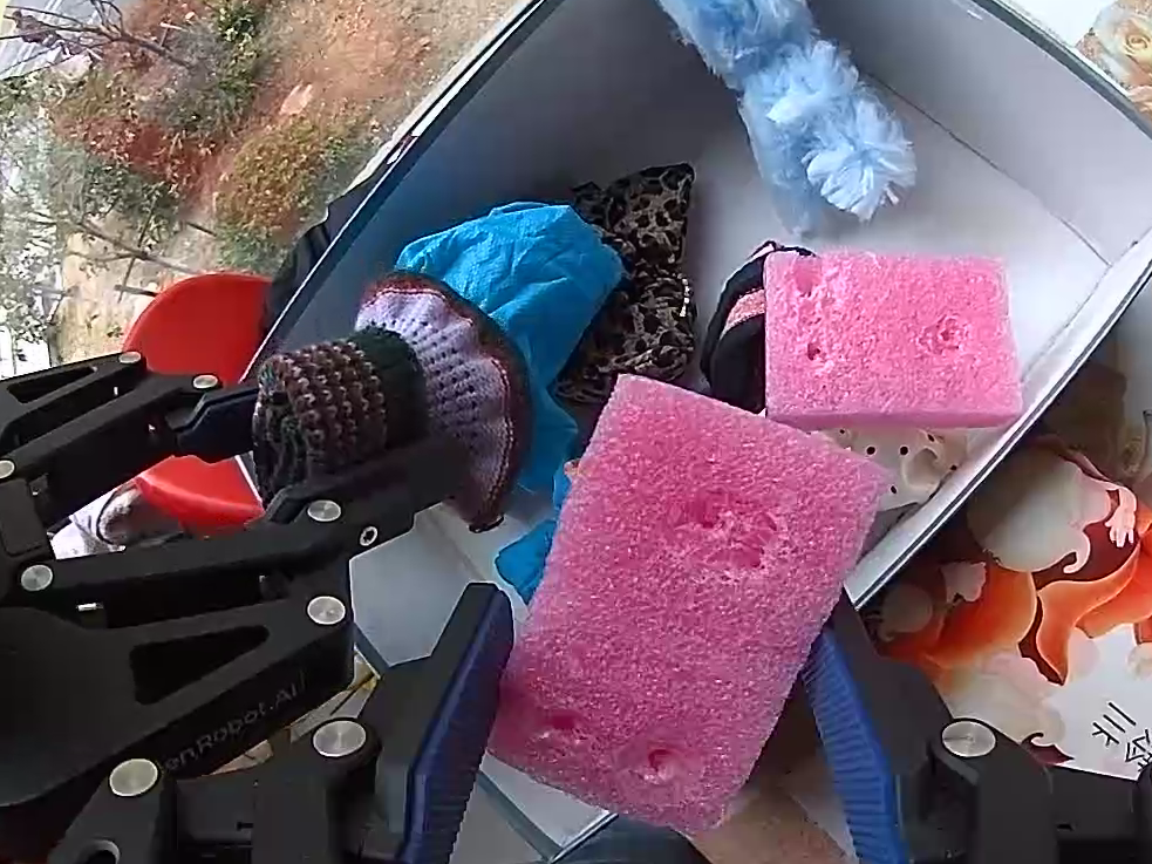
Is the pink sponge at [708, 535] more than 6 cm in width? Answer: no
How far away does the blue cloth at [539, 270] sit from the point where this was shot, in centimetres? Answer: 22.2
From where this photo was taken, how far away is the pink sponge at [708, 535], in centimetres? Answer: 10.6
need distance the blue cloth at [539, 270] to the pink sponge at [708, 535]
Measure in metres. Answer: 0.139
